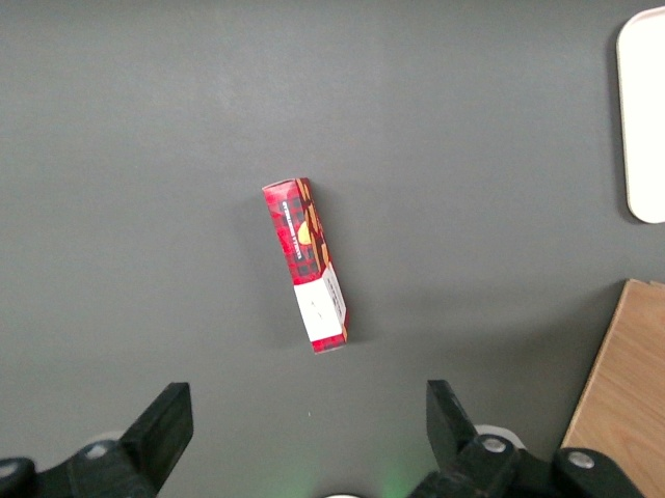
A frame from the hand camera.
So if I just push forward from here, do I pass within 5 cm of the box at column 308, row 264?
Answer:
yep
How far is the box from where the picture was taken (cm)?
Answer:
about 48.4 cm
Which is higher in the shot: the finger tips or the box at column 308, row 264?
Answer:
the box at column 308, row 264
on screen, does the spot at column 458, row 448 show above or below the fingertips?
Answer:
below
